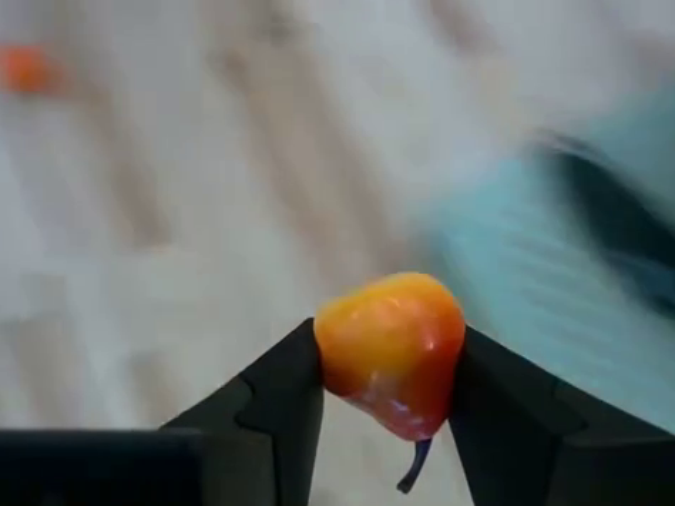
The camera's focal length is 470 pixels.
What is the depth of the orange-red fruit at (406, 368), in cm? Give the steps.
Real size ≈ 2.6 cm
Opposite edges: (355, 406), (464, 327)
Size in the image = √((464 − 355)² + (406 − 327)²) = 135 px
Depth = focal length × real size ÷ size in the image = 470 × 2.6 ÷ 135 = 9.1 cm
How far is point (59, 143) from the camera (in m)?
0.414
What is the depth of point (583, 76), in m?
0.352
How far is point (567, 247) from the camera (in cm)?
34.3
